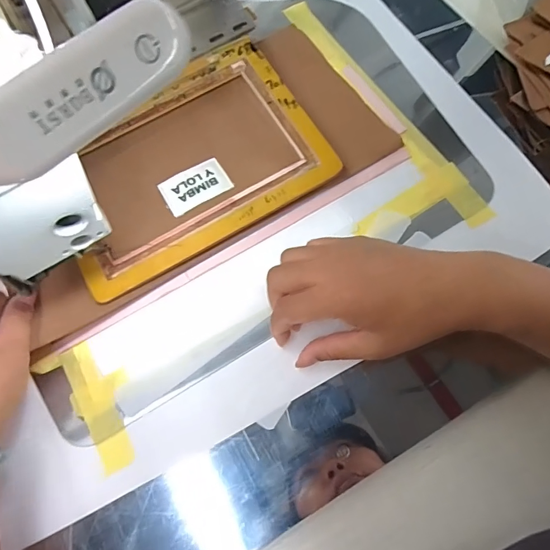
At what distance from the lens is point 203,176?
357mm

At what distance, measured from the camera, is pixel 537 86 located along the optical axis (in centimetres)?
35.2

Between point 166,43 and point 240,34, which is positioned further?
point 240,34

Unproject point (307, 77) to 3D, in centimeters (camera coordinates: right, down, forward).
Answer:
(3.1, -19.2, 39.0)

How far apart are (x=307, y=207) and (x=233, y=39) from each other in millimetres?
179

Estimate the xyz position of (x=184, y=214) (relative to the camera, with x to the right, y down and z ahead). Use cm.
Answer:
(-7.8, -5.2, 34.5)

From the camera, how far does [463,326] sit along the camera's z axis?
251mm

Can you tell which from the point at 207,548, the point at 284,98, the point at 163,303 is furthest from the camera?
the point at 284,98

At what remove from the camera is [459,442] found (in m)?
0.295

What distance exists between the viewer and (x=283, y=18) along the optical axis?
415mm

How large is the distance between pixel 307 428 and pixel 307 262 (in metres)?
0.121

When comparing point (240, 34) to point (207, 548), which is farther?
point (240, 34)

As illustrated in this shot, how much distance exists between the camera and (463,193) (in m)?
0.340

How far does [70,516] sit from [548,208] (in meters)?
0.430

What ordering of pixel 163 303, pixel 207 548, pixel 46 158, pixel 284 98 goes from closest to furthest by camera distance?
1. pixel 46 158
2. pixel 207 548
3. pixel 163 303
4. pixel 284 98

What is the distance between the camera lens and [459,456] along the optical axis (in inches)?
11.45

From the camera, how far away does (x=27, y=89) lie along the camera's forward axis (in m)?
0.134

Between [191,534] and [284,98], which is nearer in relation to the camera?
[191,534]

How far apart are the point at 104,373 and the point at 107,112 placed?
22.3 centimetres

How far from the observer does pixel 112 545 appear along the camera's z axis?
276mm

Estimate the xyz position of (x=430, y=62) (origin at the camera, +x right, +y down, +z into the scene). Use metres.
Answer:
(0.150, -0.205, 0.386)

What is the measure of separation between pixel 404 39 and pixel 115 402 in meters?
0.426

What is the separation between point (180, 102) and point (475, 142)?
0.269 m
